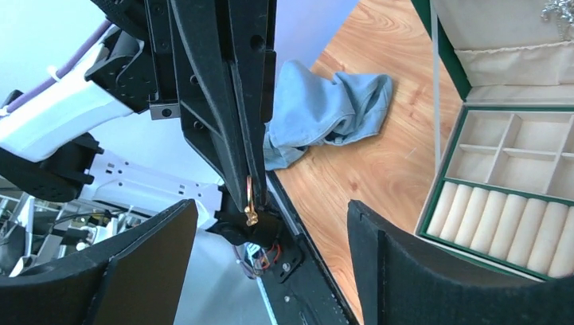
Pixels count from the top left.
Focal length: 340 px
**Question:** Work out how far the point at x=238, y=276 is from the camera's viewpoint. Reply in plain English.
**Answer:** It's roughly 27.5 inches from the lens.

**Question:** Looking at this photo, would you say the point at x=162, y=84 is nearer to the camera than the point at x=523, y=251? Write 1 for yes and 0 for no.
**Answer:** 1

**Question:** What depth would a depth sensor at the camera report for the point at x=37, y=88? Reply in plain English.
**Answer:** About 14.0 inches from the camera.

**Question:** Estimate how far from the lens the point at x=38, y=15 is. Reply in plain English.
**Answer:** It's 23.6 inches away.

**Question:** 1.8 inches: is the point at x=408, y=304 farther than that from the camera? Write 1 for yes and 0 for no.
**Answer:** 1

